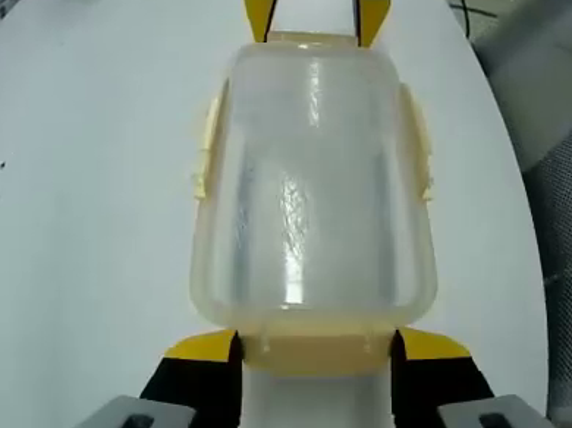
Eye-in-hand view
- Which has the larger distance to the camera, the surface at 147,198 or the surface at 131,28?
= surface at 131,28
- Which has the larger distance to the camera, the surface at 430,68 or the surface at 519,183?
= surface at 430,68
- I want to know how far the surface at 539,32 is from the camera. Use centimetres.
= 21.4
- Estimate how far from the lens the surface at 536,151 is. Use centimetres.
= 24.4
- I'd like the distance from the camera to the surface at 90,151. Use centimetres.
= 26.5
